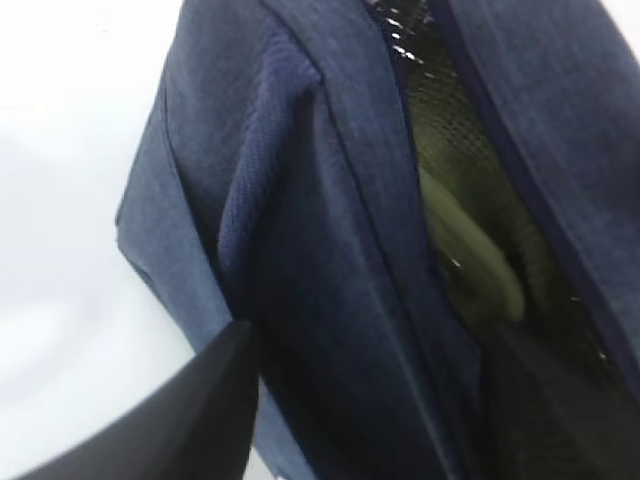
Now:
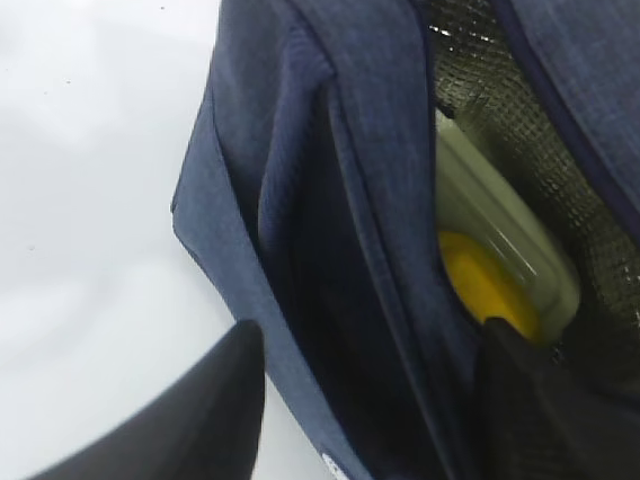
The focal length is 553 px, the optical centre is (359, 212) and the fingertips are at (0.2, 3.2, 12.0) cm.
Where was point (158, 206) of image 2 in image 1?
[102, 227]
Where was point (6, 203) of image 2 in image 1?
out of view
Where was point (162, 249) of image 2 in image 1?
[108, 271]
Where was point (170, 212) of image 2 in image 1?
[114, 226]
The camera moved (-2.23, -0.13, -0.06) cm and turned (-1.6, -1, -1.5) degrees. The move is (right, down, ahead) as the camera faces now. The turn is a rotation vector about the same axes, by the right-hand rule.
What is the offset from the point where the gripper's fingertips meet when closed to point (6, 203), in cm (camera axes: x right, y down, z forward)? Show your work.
Match in image 1: out of view, so can't triangulate
Depth by eye ≈ 23.3 cm
Right of the camera ≈ -14.7 cm
Down from the camera ≈ -0.4 cm
Offset = (right, down, depth) - fingertips = (-14.7, -0.4, 23.3) - (0.2, 3.2, 12.0) = (-14.9, -3.6, 11.3) cm
Would closing now pinch that exact spot? no
